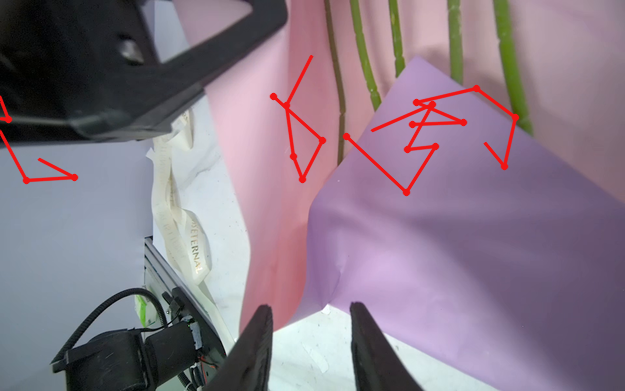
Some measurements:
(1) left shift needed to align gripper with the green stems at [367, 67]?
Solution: no
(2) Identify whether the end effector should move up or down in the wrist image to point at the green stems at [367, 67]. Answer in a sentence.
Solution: In the gripper's camera frame, the direction toward the green stems at [367, 67] is up.
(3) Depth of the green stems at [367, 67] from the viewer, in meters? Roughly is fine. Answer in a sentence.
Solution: By my estimate, the green stems at [367, 67] are 0.15 m from the camera.
